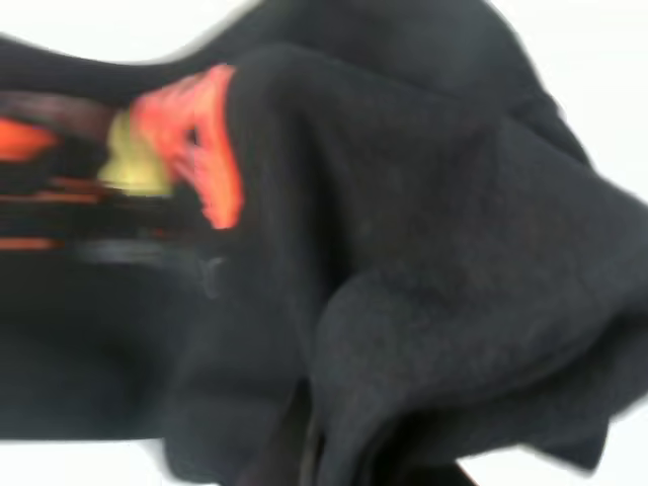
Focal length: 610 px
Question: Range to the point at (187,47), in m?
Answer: The depth is 0.252 m.

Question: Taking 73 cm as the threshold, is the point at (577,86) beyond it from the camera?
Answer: No.

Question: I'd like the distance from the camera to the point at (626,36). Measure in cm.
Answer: The depth is 31.0 cm.

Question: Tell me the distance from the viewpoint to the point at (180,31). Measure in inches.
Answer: 9.9 in or so.

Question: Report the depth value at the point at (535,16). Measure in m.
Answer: Approximately 0.294 m.

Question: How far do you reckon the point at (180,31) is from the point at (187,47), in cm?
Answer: Approximately 0.6 cm.

